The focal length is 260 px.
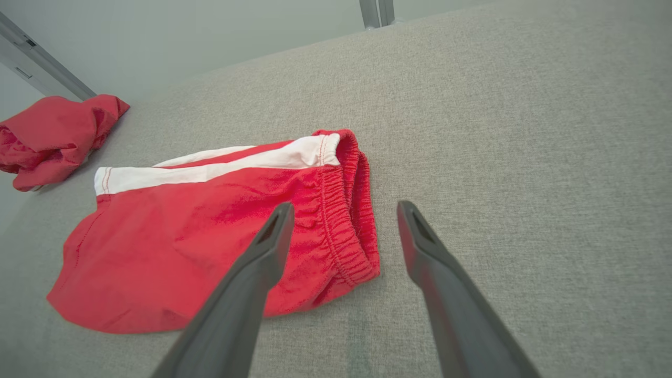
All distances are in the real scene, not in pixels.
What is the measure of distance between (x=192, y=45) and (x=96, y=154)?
0.470 meters

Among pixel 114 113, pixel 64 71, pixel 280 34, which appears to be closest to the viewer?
pixel 114 113

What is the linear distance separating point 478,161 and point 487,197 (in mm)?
31

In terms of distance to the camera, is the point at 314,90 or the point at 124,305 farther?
the point at 314,90

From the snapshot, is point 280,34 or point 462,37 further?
point 280,34

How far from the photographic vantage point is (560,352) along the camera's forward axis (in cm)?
13.2

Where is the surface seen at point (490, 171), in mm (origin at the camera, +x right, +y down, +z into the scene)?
(113, -12, 187)

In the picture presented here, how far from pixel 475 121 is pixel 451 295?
19.0 cm

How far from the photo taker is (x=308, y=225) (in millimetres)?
169

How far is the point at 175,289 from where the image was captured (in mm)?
195

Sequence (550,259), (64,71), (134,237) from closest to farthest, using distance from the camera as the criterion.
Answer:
(550,259) < (134,237) < (64,71)

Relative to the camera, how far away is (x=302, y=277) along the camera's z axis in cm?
16.0

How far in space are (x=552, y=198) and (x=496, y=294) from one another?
0.246ft

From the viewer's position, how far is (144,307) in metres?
0.196

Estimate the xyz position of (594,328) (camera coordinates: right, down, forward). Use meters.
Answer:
(0.139, 0.076, 0.131)

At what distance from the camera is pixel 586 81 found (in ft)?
0.676

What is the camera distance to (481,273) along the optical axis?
0.158 meters

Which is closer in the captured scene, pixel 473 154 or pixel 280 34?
pixel 473 154

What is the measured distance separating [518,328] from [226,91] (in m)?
0.408

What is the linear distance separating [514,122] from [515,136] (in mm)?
15

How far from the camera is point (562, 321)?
13.7 cm

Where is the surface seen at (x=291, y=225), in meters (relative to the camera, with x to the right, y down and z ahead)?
(-0.017, 0.015, 0.103)

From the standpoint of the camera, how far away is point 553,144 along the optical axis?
18.5cm
